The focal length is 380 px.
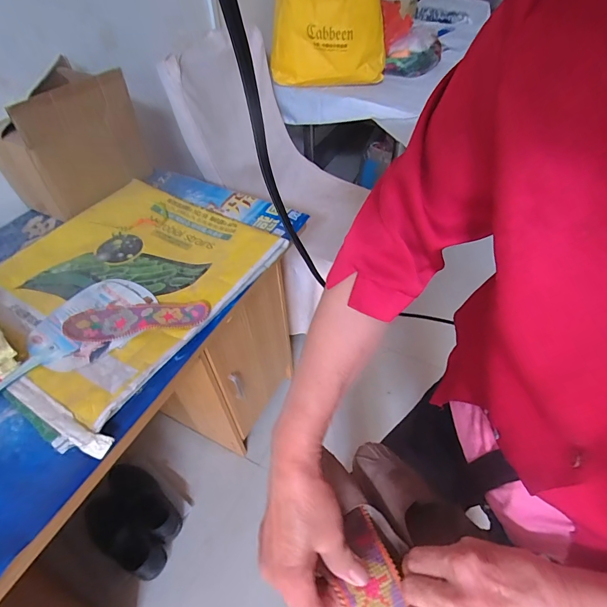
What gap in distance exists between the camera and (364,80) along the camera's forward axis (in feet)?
4.04

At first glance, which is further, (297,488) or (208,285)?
(208,285)

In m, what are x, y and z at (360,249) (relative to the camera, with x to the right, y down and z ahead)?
(0.051, -0.048, 0.333)

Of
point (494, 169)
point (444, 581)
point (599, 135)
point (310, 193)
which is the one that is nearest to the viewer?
point (599, 135)

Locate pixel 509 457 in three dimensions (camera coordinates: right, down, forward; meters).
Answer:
(0.166, 0.123, 0.301)

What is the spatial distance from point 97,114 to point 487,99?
901mm

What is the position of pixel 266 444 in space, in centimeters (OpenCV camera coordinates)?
(-11.7, 44.8, 122.3)

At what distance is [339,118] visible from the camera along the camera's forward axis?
49.08 inches

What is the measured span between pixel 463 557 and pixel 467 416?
0.497 ft

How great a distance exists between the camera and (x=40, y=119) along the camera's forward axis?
72.4 cm

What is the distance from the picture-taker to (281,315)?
1.19 metres

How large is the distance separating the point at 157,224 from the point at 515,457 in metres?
0.78

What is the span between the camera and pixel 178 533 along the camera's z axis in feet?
3.54

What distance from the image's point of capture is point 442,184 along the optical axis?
26.8cm

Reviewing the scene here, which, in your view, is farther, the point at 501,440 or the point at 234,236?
the point at 234,236

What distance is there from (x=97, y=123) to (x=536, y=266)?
37.82 inches

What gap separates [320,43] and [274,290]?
2.628ft

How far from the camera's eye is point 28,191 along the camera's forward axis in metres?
0.86

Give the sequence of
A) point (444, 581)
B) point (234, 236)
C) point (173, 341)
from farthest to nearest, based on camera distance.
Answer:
point (234, 236) > point (173, 341) > point (444, 581)

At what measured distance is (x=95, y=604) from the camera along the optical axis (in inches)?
36.62

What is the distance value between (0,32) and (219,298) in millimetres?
909

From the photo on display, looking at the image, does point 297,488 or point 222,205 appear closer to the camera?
point 297,488

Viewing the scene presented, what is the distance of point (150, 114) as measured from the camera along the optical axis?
101.7 cm
